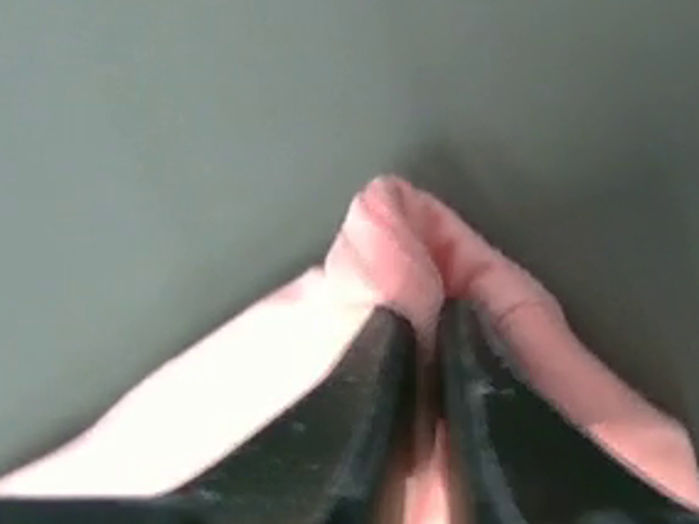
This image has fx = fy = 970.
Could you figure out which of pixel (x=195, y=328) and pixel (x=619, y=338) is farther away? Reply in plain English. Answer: Pixel (x=195, y=328) is more distant.
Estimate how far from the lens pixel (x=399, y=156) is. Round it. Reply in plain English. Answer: Around 16 cm.
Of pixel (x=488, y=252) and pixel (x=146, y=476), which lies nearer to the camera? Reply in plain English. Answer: Should be pixel (x=488, y=252).
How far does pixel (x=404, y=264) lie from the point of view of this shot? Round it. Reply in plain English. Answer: 15 cm, roughly.
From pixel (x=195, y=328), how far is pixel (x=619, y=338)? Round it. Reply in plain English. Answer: Just about 9 cm.
